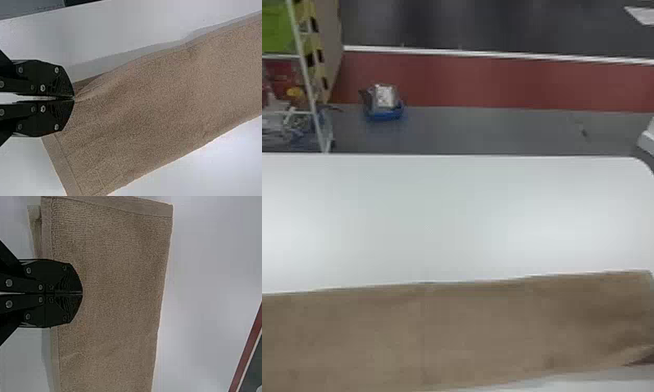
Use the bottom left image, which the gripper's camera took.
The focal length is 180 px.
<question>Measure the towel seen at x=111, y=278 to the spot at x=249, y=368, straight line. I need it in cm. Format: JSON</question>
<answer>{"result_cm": 364.9}</answer>
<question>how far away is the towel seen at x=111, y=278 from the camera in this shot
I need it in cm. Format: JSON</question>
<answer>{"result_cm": 23.2}</answer>
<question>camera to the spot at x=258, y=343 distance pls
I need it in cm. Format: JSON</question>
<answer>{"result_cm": 273.8}</answer>
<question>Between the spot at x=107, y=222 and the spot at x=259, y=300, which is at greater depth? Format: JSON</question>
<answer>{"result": "spot at x=259, y=300"}</answer>
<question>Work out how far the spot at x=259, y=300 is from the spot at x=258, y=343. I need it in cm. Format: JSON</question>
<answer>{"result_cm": 294.6}</answer>
